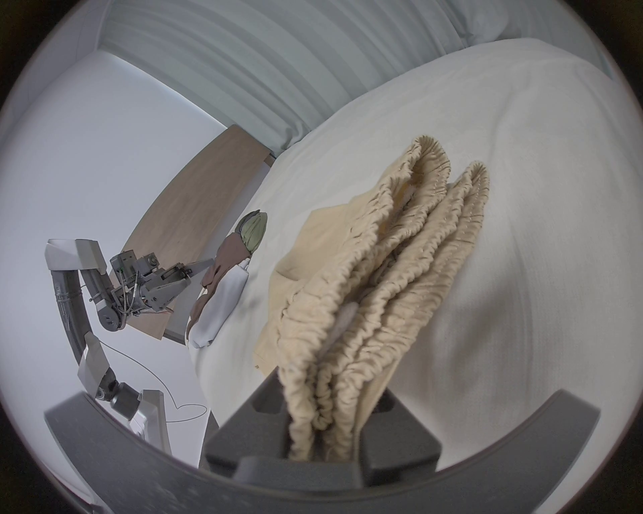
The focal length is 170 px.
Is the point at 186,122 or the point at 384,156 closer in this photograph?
the point at 384,156

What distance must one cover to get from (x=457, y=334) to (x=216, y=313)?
49.9 cm

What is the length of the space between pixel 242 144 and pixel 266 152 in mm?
202

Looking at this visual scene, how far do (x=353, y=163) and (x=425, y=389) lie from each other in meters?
0.389

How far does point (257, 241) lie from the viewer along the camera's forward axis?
50.9cm

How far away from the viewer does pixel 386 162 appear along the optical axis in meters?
0.260

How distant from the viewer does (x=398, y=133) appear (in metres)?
0.284

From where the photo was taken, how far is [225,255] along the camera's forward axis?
0.547 meters

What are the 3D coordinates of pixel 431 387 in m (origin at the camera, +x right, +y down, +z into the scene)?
(0.080, 0.094, 0.094)

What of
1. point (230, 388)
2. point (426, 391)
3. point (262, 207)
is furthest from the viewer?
point (262, 207)

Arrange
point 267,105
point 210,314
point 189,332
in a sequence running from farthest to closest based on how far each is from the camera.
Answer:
point 267,105, point 189,332, point 210,314

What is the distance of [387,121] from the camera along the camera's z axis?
34.7 centimetres

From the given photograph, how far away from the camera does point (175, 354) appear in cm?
68.6

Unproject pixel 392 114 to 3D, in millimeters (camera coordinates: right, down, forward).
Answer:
(186, -372, 350)

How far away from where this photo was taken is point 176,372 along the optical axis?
68.6 cm

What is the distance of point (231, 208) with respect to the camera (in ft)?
3.403

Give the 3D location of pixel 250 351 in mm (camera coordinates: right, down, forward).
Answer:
(-120, 160, 265)

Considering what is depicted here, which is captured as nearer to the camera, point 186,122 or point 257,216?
point 257,216

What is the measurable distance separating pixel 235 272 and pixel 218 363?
0.779ft

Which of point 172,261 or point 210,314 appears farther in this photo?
point 172,261

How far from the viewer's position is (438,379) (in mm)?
94

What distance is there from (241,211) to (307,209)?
889 mm

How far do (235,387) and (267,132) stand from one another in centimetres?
146.4
